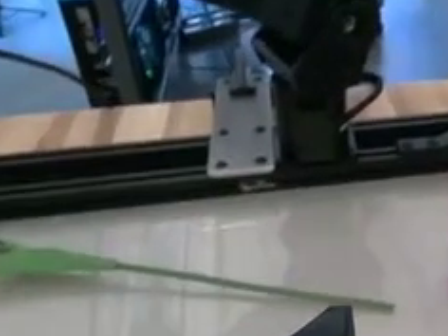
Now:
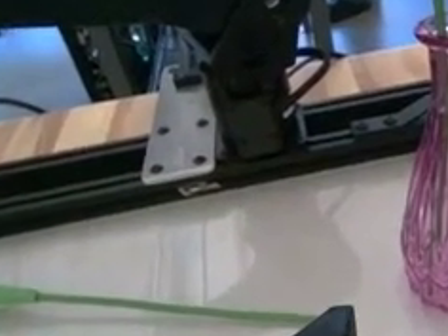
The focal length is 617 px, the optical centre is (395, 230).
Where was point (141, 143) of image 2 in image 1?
[202, 141]
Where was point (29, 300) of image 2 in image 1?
[107, 268]
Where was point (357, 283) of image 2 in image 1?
[404, 278]
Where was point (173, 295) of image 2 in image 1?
[229, 275]
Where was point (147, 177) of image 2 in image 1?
[212, 171]
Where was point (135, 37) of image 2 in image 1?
[143, 51]
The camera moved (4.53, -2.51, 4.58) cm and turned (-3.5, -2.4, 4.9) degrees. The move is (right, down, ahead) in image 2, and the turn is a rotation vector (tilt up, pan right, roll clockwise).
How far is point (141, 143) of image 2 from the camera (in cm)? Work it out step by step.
Match in image 1: (202, 141)
Lens distortion: small
Corrected for the turn = (202, 141) rotated by (3.5, 2.4, -4.9) degrees = (220, 119)
Disparity in x = 220 − 141 = 79 px
Pixels from centre = 220 − 395 = -175 px
Depth = (focal length × move right − pixels from centre × move ahead) ÷ disparity = (617 × 4.53 − (-175) × 4.58) ÷ 79 = (2795.01 − (-801.5)) ÷ 79 = 3596.51 ÷ 79 = 45.5 cm
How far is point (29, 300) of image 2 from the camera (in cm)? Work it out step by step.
Match in image 1: (107, 268)
Lens distortion: small
Corrected for the turn = (107, 268) rotated by (3.5, 2.4, -4.9) degrees = (141, 253)
Disparity in x = 141 − 29 = 112 px
Pixels from centre = 141 − 395 = -254 px
Depth = (focal length × move right − pixels from centre × move ahead) ÷ disparity = (617 × 4.53 − (-254) × 4.58) ÷ 112 = (2795.01 − (-1163.32)) ÷ 112 = 3958.33 ÷ 112 = 35.3 cm
